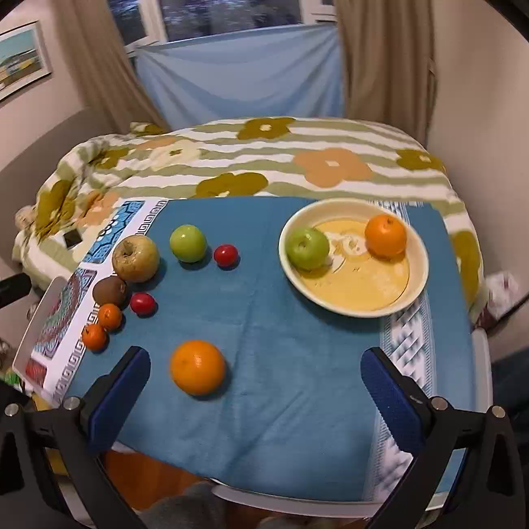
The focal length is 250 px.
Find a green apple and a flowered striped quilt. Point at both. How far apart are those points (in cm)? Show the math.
Green apple: pixel (186, 239), depth ≈ 32.9 cm
Flowered striped quilt: pixel (281, 156), depth ≈ 86.2 cm
Offset in the image plane ≈ 45.2 cm
Depth offset = 86.2 - 32.9 = 53.3 cm
Total distance = √(offset in the image plane² + depth offset²) = √(45.2² + 53.3²) = 69.9 cm
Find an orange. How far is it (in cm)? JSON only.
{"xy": [197, 366], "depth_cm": 22.5}
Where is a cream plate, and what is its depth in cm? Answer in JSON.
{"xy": [358, 210], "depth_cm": 34.8}
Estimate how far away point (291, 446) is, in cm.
20.2
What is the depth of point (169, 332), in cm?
29.9
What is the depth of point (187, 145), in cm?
105.0
